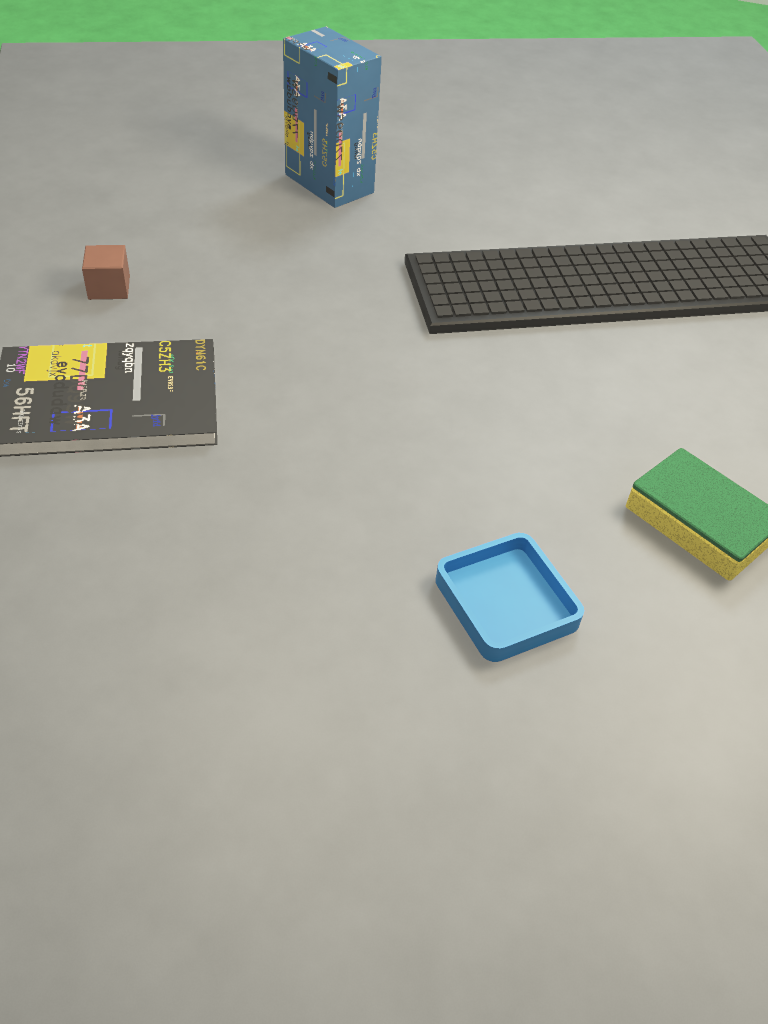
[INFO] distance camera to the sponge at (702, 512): 31.1 inches
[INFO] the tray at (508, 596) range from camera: 29.7 inches
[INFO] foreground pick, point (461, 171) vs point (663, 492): point (663, 492)
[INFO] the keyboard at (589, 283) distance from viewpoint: 40.6 inches
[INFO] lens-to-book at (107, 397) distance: 34.1 inches
